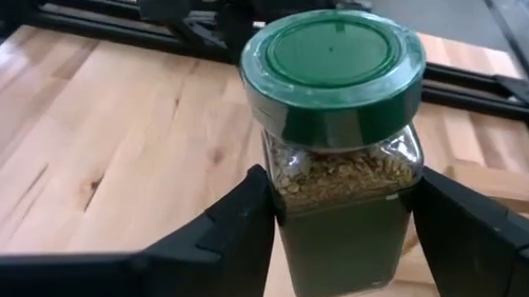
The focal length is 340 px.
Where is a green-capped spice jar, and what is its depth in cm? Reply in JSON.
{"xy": [333, 62], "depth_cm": 8.2}
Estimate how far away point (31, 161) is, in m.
0.327
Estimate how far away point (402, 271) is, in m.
0.335
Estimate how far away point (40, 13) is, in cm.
43.9
